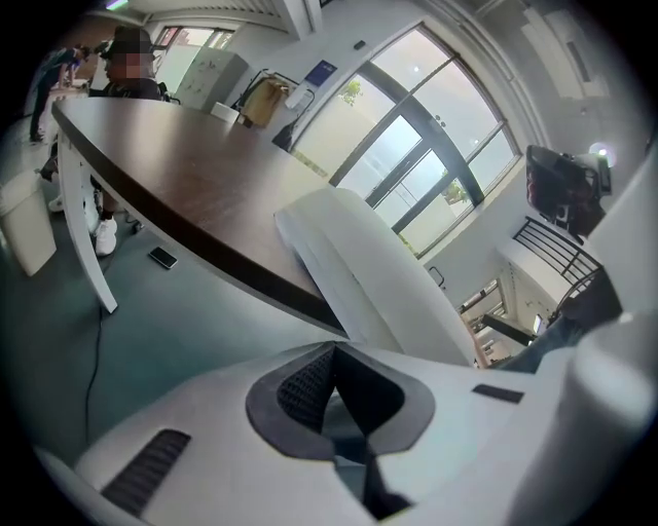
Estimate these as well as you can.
[INFO] pixel x=352, y=153 depth: 2.43m
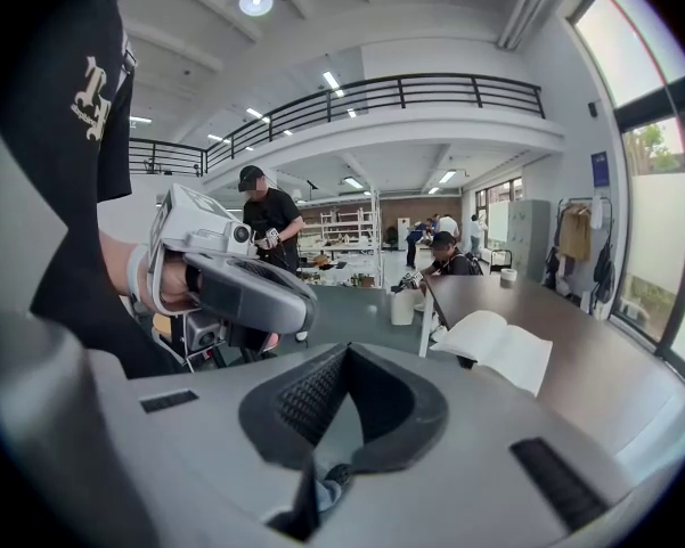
[INFO] pixel x=372, y=294 depth: 2.83m
